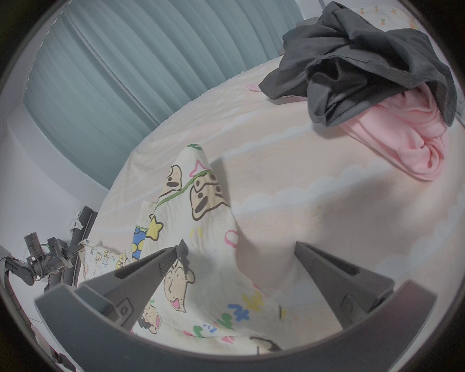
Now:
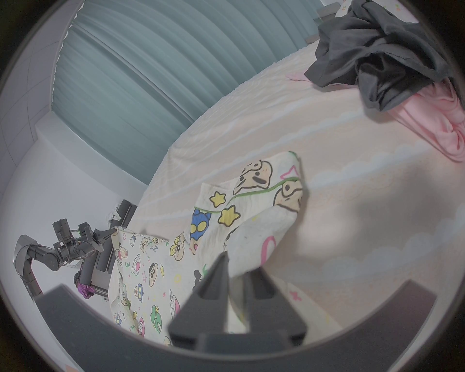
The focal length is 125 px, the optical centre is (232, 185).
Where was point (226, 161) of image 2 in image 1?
hidden
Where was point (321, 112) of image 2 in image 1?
[267, 126]
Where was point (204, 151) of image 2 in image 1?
[158, 160]
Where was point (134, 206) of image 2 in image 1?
[95, 214]
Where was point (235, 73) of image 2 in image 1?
[204, 78]
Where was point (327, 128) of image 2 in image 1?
[268, 145]
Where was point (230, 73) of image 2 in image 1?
[200, 78]
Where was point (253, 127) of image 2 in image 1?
[203, 139]
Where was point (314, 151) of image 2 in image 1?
[250, 170]
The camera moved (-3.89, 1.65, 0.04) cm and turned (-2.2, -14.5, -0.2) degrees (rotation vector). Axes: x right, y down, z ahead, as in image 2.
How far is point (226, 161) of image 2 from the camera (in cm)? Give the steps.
In image 1: hidden, so can't triangulate
Depth: about 23.0 cm
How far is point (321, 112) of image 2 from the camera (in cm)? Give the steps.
In image 1: (267, 126)
Lens distortion: too large to triangulate
Depth: about 13.5 cm
